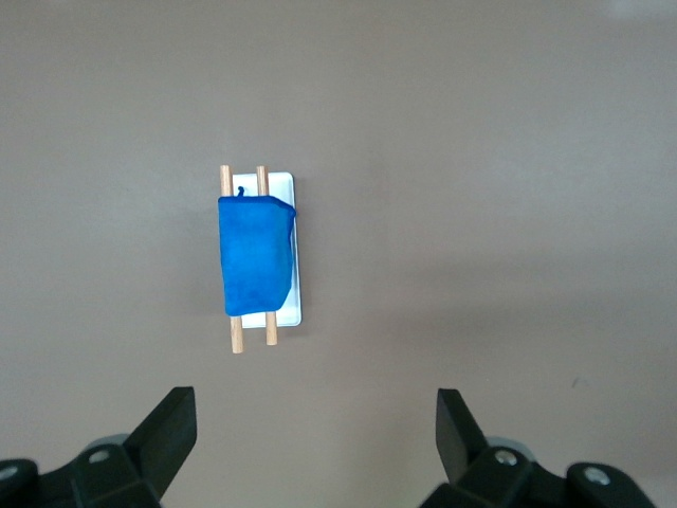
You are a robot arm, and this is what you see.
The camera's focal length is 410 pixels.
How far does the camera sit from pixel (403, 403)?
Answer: approximately 66.6 cm
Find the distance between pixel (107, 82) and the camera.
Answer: approximately 63.0 cm
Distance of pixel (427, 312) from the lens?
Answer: approximately 65.7 cm
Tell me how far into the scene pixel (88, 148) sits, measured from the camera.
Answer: approximately 63.5 cm
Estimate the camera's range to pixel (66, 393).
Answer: approximately 65.9 cm
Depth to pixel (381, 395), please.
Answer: approximately 66.5 cm
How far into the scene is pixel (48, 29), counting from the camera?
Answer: approximately 62.4 cm
